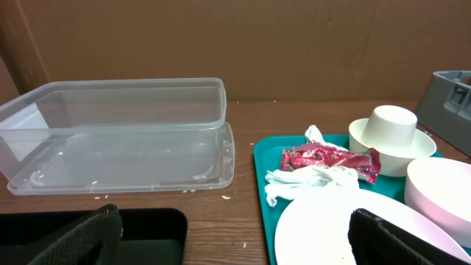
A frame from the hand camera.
Query: In the wrist camera image, does the tub at (118, 132) need to be moved right or left to be at the wrapper? Return JSON.
Result: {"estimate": "right"}
Query: If the gripper travels 10 cm the way it's pointing, do its fingertips pass the point level with the wrapper? Return JSON.
Result: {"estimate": false}
